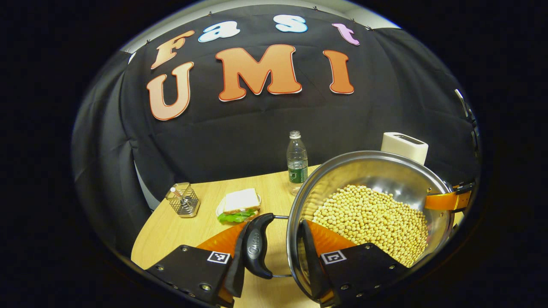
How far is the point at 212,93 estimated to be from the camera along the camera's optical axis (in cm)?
39.5

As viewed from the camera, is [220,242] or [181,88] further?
[181,88]

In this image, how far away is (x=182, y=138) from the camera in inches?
17.36

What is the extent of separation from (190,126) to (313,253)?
523mm

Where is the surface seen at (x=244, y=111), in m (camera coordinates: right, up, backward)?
(-0.103, 0.174, -0.447)

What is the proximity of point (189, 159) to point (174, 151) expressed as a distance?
74 millimetres

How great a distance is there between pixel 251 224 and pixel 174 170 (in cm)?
53.2

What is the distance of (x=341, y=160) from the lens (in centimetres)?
17.2

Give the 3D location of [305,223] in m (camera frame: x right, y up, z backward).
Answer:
(0.032, -0.077, -0.118)

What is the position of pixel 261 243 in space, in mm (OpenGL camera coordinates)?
(-10, -81, -88)

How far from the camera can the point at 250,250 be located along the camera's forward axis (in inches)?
3.06

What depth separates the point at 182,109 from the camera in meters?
0.403

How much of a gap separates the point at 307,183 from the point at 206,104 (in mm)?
461

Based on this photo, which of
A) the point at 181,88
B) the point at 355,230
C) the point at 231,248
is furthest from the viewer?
the point at 181,88

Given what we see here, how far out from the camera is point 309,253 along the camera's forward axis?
0.068 metres

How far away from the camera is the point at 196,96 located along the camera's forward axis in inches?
15.40

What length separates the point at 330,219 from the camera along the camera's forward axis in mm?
151

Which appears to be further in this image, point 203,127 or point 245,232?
point 203,127

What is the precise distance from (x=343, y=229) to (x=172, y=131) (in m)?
0.615

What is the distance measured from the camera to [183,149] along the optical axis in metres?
0.458

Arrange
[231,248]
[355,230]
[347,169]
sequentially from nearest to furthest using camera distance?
[231,248] < [355,230] < [347,169]

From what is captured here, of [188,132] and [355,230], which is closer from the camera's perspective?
[355,230]
